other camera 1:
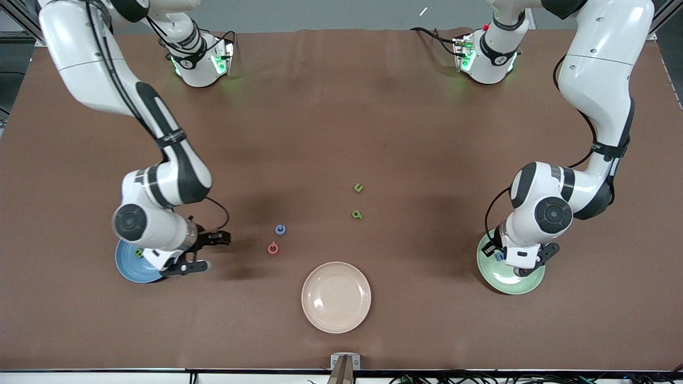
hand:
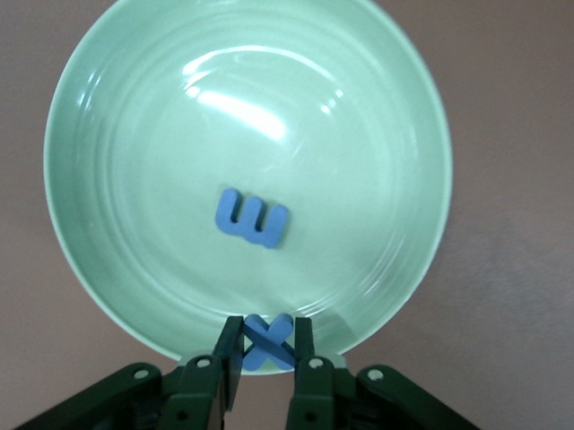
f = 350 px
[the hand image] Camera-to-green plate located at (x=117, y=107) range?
18.1 centimeters
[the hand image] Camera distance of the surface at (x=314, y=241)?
18.8 centimeters
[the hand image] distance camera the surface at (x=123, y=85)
17.8 centimeters
